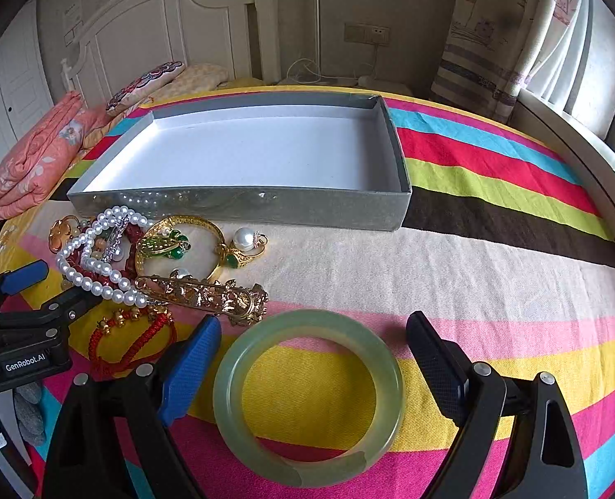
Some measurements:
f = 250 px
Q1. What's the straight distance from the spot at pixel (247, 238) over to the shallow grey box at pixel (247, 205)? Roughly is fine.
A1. It's about 0.02 metres.

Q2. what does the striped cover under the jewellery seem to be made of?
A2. woven fabric

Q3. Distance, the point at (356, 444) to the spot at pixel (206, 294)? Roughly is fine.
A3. Roughly 0.10 metres in a straight line.

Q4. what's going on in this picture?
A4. a robot gripper is positioned around a pale green bangle on a striped bedspread, with a pile of jewellery and an empty shallow box behind it.

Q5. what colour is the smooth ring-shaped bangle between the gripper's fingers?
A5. pale green

